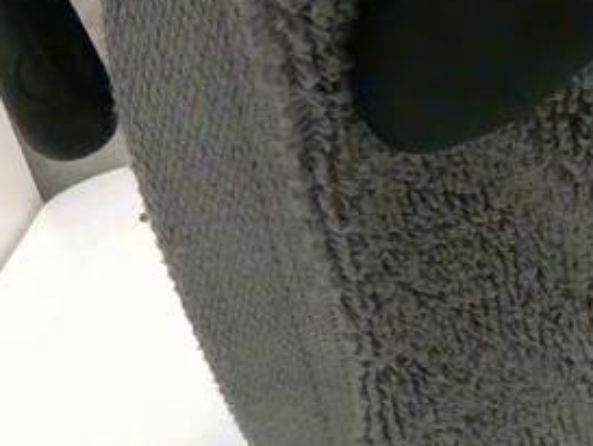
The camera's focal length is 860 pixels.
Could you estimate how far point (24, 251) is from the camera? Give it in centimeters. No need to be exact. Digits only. 58
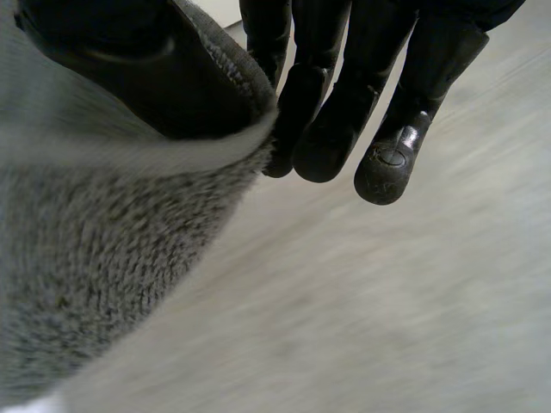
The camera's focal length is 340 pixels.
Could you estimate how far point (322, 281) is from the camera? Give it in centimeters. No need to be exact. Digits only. 64
